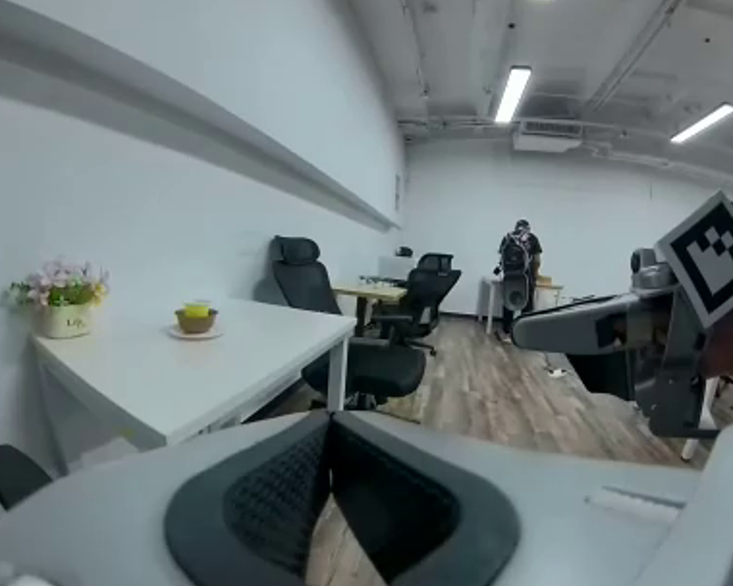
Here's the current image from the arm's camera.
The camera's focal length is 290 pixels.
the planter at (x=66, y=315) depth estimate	18.5 in
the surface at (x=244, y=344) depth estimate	26.1 in
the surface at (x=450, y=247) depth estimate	189.7 in
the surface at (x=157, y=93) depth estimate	26.5 in
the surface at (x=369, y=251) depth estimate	136.5 in
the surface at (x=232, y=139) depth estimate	43.8 in
